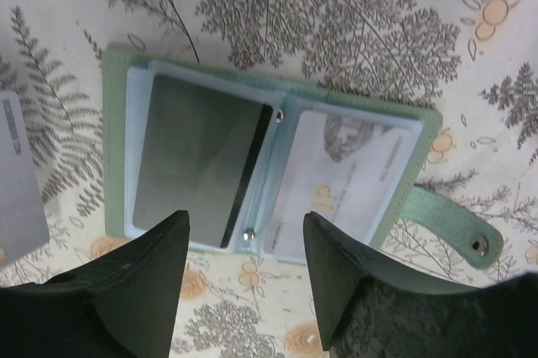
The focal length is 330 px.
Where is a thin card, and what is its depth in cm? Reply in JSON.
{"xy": [350, 152], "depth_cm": 15.6}
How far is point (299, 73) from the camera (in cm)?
14.9
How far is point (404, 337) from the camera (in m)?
0.056
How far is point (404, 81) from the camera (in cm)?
15.1
